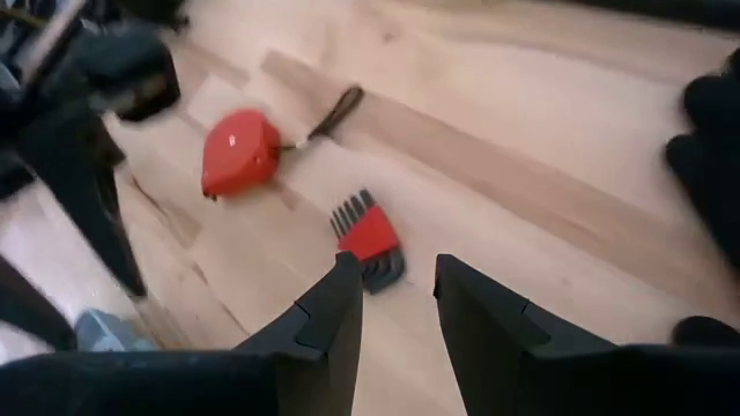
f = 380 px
Current distance from fingertips to the red tape measure at (x=242, y=150)?

Roughly 7.7 inches.

